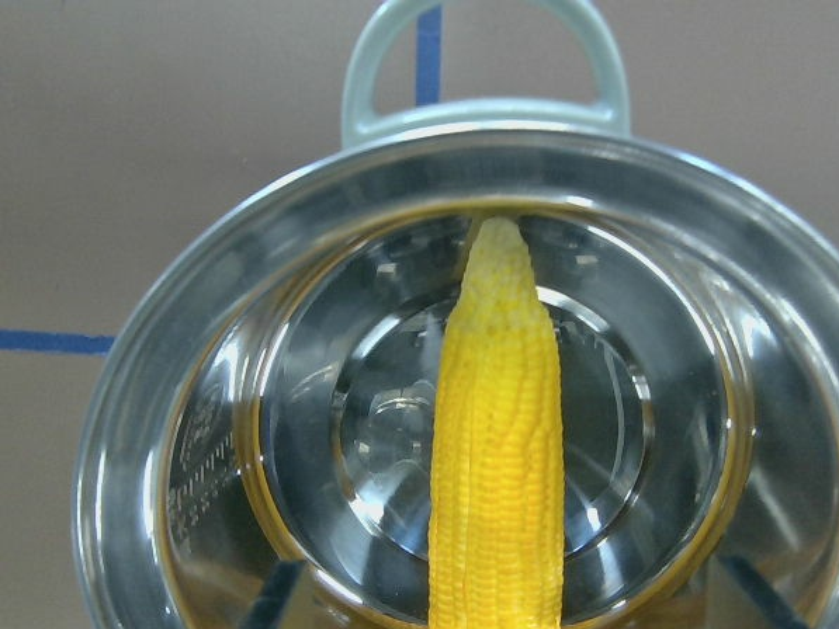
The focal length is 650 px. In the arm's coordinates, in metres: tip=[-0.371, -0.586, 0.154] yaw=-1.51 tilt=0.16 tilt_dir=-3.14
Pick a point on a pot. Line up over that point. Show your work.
Pot: at (257, 428)
Where the gripper would land: (492, 464)
Gap right in the image ≈ -0.091 m
Gap up in the image ≈ -0.004 m
Image right, in the arm's axes = (cos(yaw), sin(yaw)) = (cos(-1.51), sin(-1.51)) = (0.061, -0.998)
Image up, in the arm's axes = (-sin(yaw), cos(yaw)) = (0.998, 0.061)
Move = gap right × image right + gap up × image up = -0.091 × (0.061, -0.998) + (-0.004) × (0.998, 0.061) = (-0.010, 0.091) m
Target = tip + move = (-0.371, -0.586) + (-0.010, 0.091) = (-0.381, -0.495) m
Distance to move = √((-0.010)² + 0.091²) = 0.092 m
Lined up before the move (within 0.02 m)? 0.092 ≥ 0.02, so no
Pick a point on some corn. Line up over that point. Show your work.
Corn: at (495, 530)
Where the gripper would land: (492, 464)
Gap right in the image ≈ 0.002 m
Gap up in the image ≈ -0.024 m
Image right, in the arm's axes = (cos(yaw), sin(yaw)) = (cos(-1.51), sin(-1.51)) = (0.061, -0.998)
Image up, in the arm's axes = (-sin(yaw), cos(yaw)) = (0.998, 0.061)
Move = gap right × image right + gap up × image up = 0.002 × (0.061, -0.998) + (-0.024) × (0.998, 0.061) = (-0.024, -0.003) m
Target = tip + move = (-0.371, -0.586) + (-0.024, -0.003) = (-0.395, -0.589) m
Distance to move = √((-0.024)² + (-0.003)²) = 0.024 m
Lined up before the move (within 0.02 m)? 0.024 ≥ 0.02, so no
